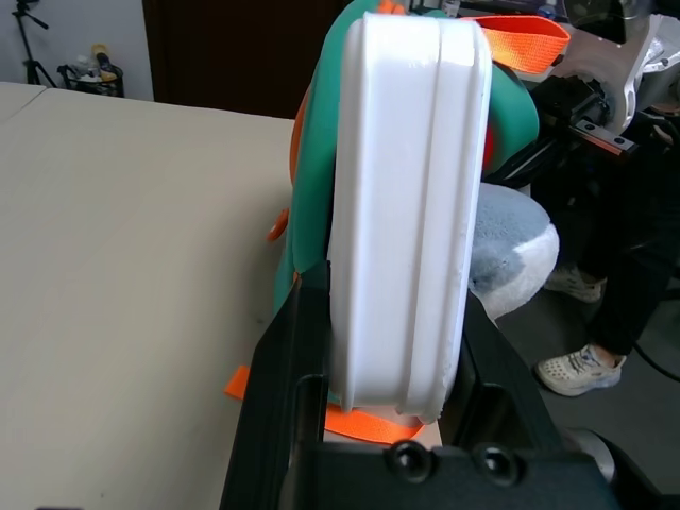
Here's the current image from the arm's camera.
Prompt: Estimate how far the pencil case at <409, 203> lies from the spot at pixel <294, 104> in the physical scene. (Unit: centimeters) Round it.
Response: 179

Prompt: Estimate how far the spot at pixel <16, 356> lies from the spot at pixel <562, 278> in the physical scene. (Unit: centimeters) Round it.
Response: 165

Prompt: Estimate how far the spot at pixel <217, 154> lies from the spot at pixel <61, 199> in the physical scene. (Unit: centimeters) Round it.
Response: 21

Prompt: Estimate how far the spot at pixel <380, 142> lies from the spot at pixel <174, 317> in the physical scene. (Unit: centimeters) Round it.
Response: 35

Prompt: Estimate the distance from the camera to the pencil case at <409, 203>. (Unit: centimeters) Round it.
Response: 8

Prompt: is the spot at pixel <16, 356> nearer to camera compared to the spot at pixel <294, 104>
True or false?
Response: true

